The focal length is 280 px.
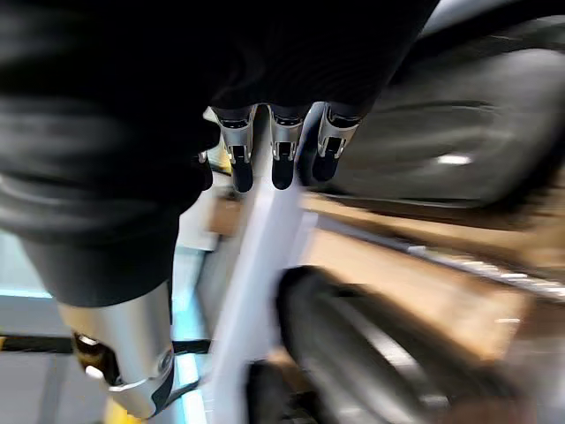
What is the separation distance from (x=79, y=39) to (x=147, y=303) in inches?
2.72

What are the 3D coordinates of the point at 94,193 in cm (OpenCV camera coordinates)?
(-3.8, -0.7, 6.0)

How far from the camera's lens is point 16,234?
66 mm

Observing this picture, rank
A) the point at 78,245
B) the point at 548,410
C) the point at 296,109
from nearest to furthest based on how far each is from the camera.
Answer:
the point at 78,245
the point at 296,109
the point at 548,410

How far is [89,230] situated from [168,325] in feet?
0.171

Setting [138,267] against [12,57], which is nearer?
[12,57]

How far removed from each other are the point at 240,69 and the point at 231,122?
61 mm

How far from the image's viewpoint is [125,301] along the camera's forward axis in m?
0.082

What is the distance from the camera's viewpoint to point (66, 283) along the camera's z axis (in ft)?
0.246

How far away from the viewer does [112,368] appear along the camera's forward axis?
0.327 ft

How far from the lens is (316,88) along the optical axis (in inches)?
3.25

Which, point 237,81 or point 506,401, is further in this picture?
point 506,401

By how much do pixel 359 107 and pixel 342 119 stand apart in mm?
18

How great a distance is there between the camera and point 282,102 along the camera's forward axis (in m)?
0.089

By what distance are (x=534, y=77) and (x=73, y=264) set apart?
0.705ft

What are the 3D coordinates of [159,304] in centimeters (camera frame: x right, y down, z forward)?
(-3.6, 2.6, 9.2)

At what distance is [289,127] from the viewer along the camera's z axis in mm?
135

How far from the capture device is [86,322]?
85mm

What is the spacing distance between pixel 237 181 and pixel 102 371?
0.116m

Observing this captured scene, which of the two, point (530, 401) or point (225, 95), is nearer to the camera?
point (225, 95)

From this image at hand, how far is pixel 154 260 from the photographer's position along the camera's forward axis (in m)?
0.080

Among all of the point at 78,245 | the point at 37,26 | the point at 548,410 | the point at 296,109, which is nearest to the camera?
the point at 37,26

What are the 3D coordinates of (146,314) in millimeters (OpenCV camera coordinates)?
(-39, 28, 89)
